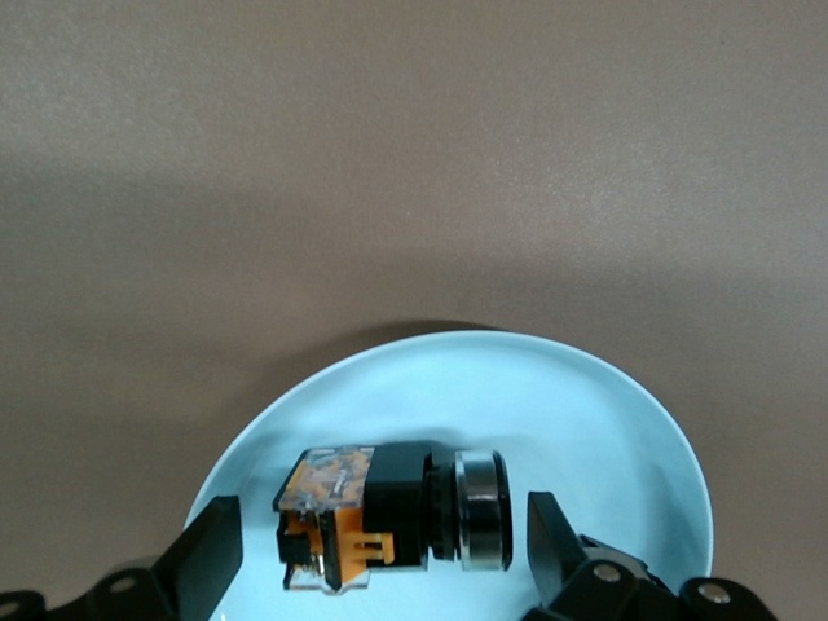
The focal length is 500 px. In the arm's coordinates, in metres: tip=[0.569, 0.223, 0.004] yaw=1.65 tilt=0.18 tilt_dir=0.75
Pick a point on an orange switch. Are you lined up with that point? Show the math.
Orange switch: pixel (390, 519)
Spot straight below the gripper: (386, 505)
Error right in the image ~ 0.000 m
Error up in the image ~ 0.011 m (as if seen from straight overhead; perspective puts the point's pixel below the landing spot)
Image right, in the arm's axes = (cos(yaw), sin(yaw)) = (cos(1.65), sin(1.65)) = (-0.079, 0.997)
Image up, in the arm's axes = (-sin(yaw), cos(yaw)) = (-0.997, -0.079)
Move = error right * image right + error up * image up = 0.000 * (-0.079, 0.997) + 0.011 * (-0.997, -0.079) = (-0.011, -0.001) m
New position = tip + move = (0.569, 0.223) + (-0.011, -0.001) = (0.558, 0.222) m
Length of the move = sqrt((-0.011)**2 + (-0.001)**2) = 0.011 m
Lined up (within 0.02 m)? 0.011 < 0.02, so yes
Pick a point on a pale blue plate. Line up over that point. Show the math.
Pale blue plate: pixel (582, 414)
Spot straight below the gripper: (386, 505)
Error right in the image ~ 0.071 m
Error up in the image ~ 0.022 m
Image right, in the arm's axes = (cos(yaw), sin(yaw)) = (cos(1.65), sin(1.65)) = (-0.079, 0.997)
Image up, in the arm's axes = (-sin(yaw), cos(yaw)) = (-0.997, -0.079)
Move = error right * image right + error up * image up = 0.071 * (-0.079, 0.997) + 0.022 * (-0.997, -0.079) = (-0.028, 0.069) m
New position = tip + move = (0.569, 0.223) + (-0.028, 0.069) = (0.541, 0.292) m
Length of the move = sqrt((-0.028)**2 + 0.069**2) = 0.074 m
Lined up before moving (within 0.02 m)? 0.074 >= 0.02, so no
